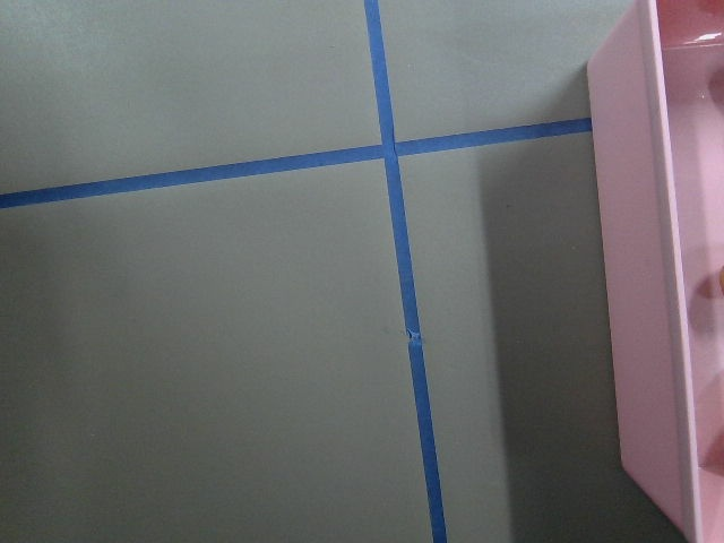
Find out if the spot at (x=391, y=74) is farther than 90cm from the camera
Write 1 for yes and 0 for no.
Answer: 0
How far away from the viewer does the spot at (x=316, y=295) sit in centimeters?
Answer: around 37.8cm
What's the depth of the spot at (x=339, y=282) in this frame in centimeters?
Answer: around 37.7cm
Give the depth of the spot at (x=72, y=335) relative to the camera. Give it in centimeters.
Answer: around 37.9cm
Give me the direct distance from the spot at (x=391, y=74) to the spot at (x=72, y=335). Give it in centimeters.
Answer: around 29.6cm
